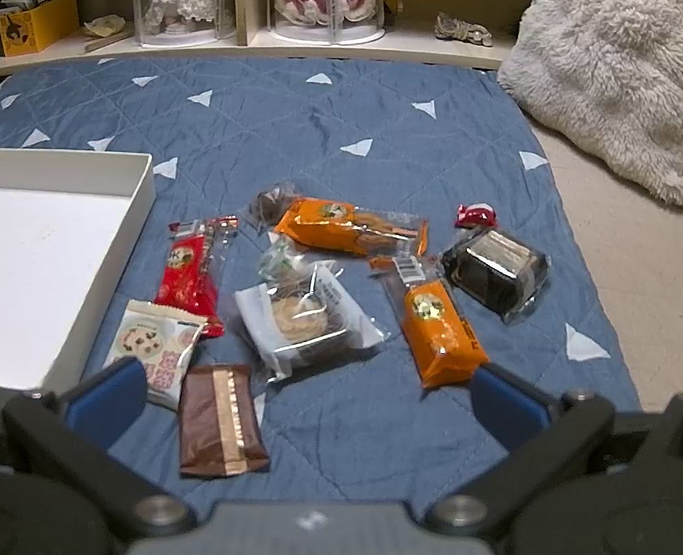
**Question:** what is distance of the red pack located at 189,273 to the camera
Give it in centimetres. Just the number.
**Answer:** 37.5

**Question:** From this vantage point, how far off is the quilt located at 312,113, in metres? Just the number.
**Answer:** 0.588

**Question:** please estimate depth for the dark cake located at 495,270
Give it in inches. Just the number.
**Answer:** 15.1

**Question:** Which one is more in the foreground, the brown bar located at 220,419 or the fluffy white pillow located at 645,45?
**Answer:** brown bar

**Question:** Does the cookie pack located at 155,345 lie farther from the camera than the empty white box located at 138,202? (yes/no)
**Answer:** no

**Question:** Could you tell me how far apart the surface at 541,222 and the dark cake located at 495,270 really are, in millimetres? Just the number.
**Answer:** 130

